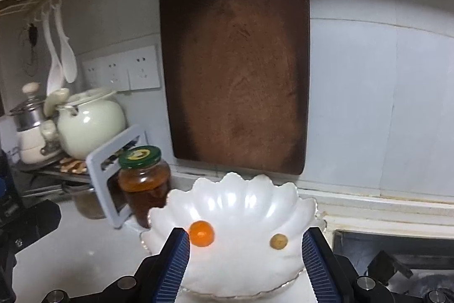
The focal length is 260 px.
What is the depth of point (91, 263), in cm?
38.4
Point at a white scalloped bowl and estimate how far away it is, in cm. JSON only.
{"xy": [245, 212], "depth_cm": 49.0}
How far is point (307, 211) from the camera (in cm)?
42.3
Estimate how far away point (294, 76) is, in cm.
37.7
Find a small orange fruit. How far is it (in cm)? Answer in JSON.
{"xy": [201, 233], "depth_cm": 40.7}
